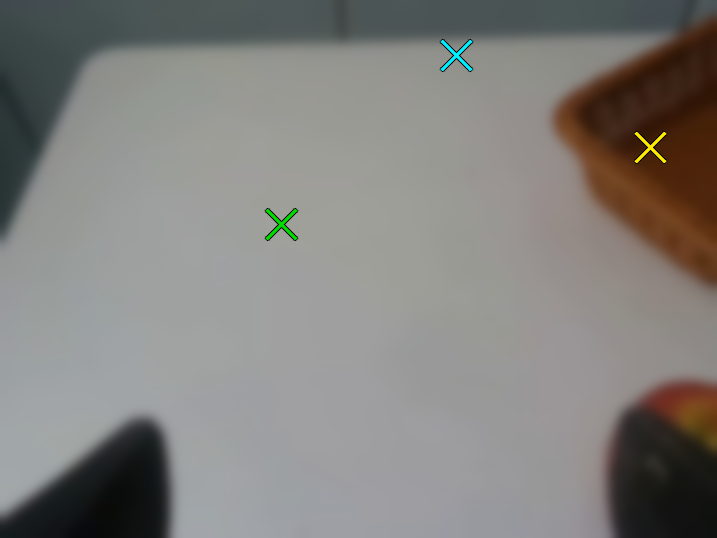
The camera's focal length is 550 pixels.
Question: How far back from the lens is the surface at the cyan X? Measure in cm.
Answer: Approx. 62.3 cm.

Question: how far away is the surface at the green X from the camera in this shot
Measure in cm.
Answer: Approx. 46.7 cm.

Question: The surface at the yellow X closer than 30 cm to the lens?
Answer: No.

